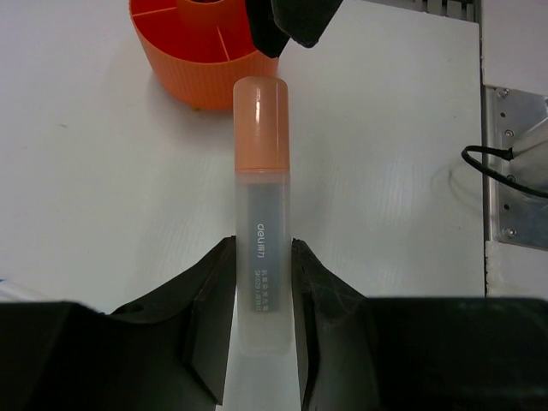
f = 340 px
> Set the gripper width for the bottle: how wide is it (m)?
0.022
> For this image, determine the depth of the bottle. Use m.
0.136
> Measure the bottle for me, longest side. Use m.
0.114
